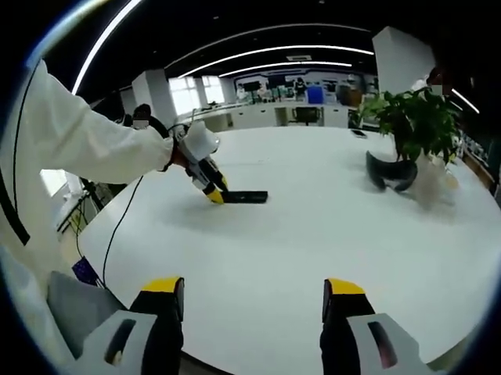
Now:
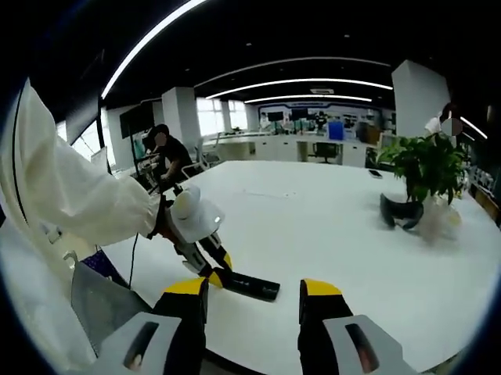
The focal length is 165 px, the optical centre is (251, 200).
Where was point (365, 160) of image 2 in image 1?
[347, 123]
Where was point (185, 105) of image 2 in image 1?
[157, 88]
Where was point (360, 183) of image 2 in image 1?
[343, 144]
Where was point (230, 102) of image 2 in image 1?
[204, 78]
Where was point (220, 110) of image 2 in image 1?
[194, 87]
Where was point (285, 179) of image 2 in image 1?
[260, 145]
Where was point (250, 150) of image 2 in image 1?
[228, 122]
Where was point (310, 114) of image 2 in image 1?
[288, 81]
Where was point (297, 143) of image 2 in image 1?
[276, 109]
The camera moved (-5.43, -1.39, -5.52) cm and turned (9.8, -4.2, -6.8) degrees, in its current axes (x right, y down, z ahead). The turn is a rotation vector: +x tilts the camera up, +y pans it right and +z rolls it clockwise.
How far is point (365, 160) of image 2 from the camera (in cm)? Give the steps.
Match in image 1: (347, 123)
Lens distortion: too large to triangulate
Depth ~ 211.5 cm
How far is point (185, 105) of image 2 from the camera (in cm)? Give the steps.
Match in image 1: (157, 88)
Lens distortion: too large to triangulate
Depth ~ 336.9 cm
